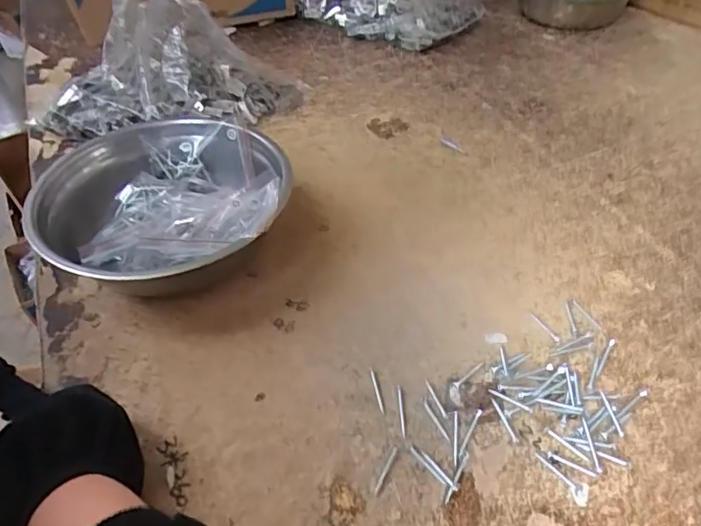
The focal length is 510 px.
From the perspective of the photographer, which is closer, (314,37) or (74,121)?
(74,121)

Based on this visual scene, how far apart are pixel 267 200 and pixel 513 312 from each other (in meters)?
0.218

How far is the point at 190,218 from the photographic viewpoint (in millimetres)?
415

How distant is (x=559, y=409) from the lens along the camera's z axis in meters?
0.348

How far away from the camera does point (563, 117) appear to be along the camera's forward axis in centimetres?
61.4

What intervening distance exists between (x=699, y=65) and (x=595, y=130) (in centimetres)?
25.9

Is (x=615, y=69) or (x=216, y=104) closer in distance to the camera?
(x=216, y=104)

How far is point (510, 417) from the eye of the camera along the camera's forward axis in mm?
349

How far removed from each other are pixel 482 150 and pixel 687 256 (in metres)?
0.226

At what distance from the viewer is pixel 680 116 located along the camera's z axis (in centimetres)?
61.0

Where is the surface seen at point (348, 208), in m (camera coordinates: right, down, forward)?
(-0.002, -0.054, 0.507)

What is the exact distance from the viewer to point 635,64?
70.5cm

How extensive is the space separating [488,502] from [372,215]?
275 millimetres

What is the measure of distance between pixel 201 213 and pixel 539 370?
29.1 cm

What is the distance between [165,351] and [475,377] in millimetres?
231

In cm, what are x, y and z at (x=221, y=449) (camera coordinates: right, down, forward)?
(-8.5, 12.3, 34.6)

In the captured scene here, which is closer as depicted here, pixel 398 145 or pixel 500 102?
pixel 398 145

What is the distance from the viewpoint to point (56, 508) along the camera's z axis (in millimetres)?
250

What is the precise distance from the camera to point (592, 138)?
576 mm

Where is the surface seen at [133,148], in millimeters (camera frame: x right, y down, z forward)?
(-205, -109, 495)

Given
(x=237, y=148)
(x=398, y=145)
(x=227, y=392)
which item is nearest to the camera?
(x=227, y=392)

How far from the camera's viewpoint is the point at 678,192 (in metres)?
0.513

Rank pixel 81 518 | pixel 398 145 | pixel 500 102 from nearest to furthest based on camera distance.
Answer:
pixel 81 518 → pixel 398 145 → pixel 500 102
